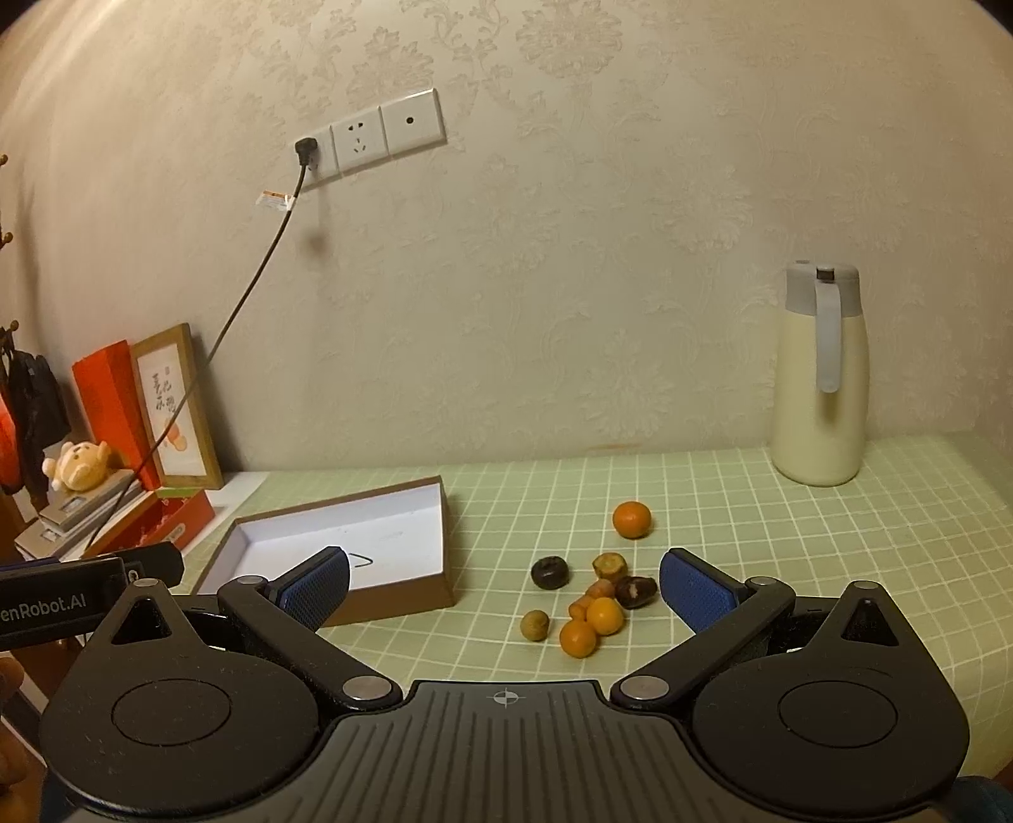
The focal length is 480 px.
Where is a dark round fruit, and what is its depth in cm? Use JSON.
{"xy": [550, 573], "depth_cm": 46.1}
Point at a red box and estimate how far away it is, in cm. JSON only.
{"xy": [103, 378], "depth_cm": 80.7}
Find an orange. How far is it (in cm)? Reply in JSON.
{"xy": [631, 518], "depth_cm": 49.8}
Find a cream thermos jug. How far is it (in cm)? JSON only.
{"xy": [821, 381], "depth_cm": 41.7}
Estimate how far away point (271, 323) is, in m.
0.754
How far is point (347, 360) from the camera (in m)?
0.750
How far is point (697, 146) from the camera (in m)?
0.496
